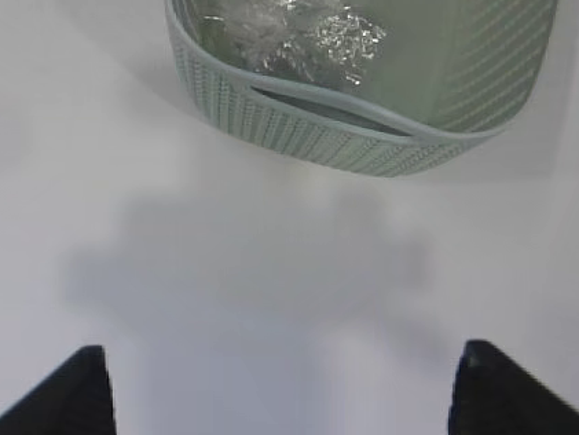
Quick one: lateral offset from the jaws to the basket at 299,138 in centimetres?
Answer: Right 1 cm.
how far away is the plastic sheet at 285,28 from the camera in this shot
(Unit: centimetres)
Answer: Roughly 32 cm.
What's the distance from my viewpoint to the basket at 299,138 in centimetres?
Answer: Roughly 29 cm.
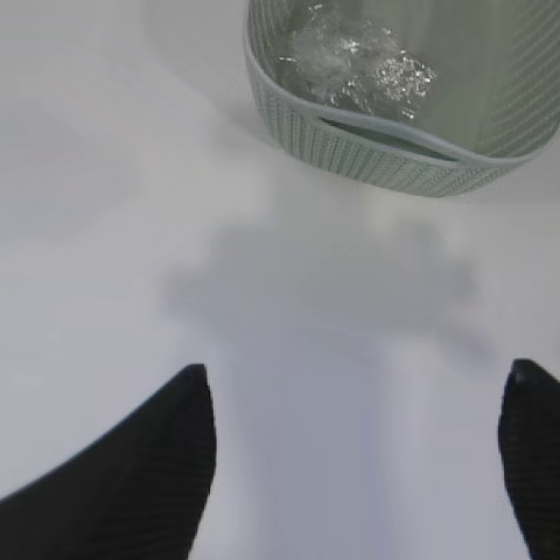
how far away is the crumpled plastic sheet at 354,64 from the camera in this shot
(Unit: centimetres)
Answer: Roughly 31 cm.
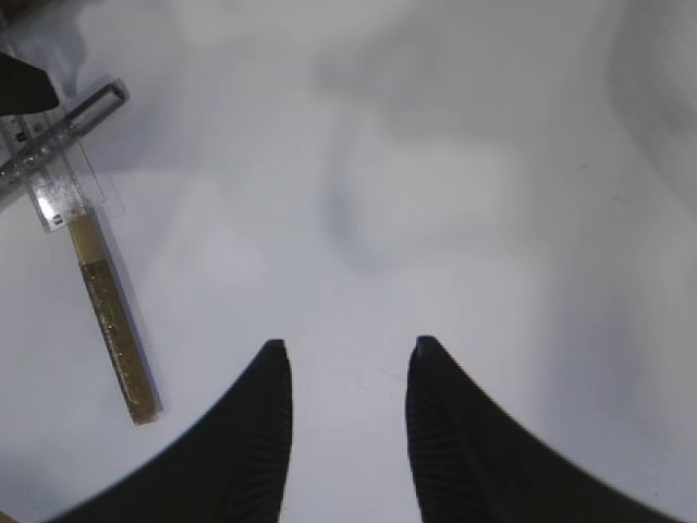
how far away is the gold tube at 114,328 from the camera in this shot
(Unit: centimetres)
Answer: Roughly 31 cm.
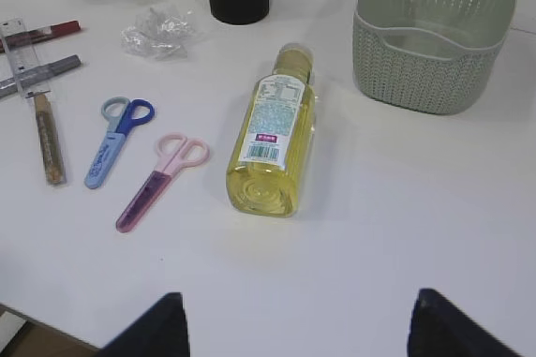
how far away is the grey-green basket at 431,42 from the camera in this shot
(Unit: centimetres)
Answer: Roughly 43 cm.
